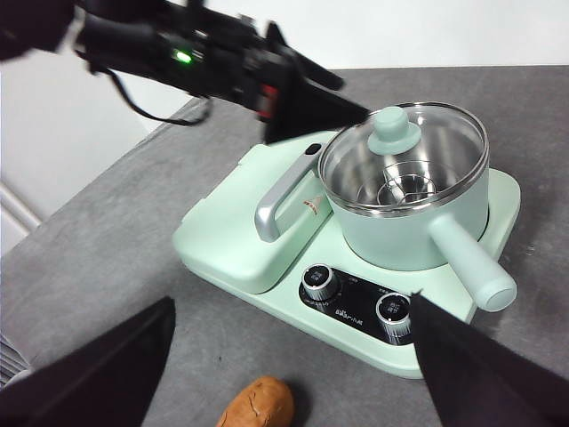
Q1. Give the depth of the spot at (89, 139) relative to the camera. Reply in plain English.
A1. Measured from the camera, the spot at (89, 139) is 138.5 cm away.

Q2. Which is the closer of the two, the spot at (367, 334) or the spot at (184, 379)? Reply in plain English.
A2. The nearer to the camera, of the spot at (367, 334) and the spot at (184, 379), is the spot at (367, 334).

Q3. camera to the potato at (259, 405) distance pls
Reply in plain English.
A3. From where the picture was taken, the potato at (259, 405) is about 36.3 cm away.

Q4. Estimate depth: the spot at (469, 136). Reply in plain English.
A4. The z-distance from the camera to the spot at (469, 136) is 37.5 cm.

